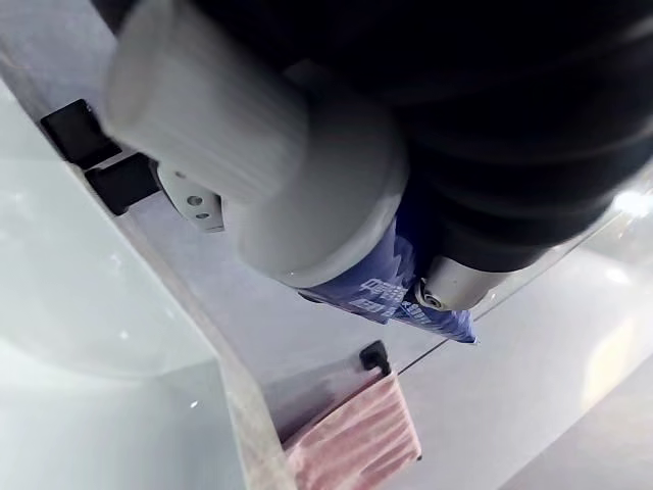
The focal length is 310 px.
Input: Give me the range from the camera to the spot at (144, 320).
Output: 0.303 m.
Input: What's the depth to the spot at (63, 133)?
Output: 0.258 m.
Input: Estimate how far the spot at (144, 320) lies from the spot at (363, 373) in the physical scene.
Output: 0.479 m.
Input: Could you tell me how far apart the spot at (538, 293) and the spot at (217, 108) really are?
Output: 0.956 m.
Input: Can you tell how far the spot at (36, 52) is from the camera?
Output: 0.290 m.
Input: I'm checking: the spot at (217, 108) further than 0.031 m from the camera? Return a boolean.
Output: True
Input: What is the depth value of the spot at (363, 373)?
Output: 0.664 m.
